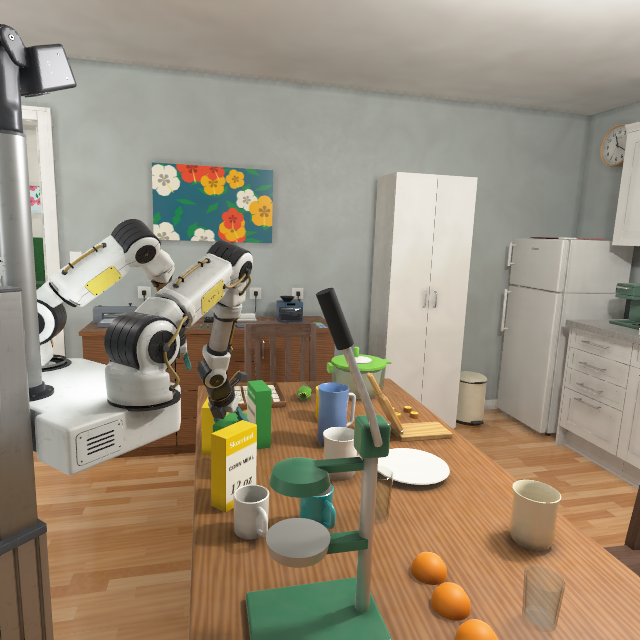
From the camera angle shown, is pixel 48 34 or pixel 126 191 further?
pixel 126 191

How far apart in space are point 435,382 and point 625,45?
226.7 cm

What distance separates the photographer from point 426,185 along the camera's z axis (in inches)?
127.07

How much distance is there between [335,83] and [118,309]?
208.3cm

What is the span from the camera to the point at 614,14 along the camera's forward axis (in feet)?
7.061

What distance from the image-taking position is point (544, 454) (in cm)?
326.5

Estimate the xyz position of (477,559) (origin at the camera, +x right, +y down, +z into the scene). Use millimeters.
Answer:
(335, 509, 1018)

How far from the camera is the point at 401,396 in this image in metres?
2.051

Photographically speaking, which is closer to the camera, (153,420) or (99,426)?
(99,426)

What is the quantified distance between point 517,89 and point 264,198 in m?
1.875

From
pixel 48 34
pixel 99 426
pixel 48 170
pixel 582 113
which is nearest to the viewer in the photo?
pixel 99 426

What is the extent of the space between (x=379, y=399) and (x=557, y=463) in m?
2.155

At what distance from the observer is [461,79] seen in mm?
3093

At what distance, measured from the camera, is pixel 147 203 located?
10.480 ft

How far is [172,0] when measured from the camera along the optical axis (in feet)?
7.109

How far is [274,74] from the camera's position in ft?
10.249

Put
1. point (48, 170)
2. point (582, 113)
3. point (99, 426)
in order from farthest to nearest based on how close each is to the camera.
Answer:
1. point (582, 113)
2. point (48, 170)
3. point (99, 426)

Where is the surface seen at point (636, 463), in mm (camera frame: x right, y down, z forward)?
(1842, 835, 2788)

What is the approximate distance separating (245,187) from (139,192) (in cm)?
69.7

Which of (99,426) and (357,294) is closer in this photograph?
(99,426)

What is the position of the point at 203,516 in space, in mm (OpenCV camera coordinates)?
(-277, 467, 1137)

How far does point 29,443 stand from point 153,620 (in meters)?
1.319

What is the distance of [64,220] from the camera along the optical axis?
3.098 m
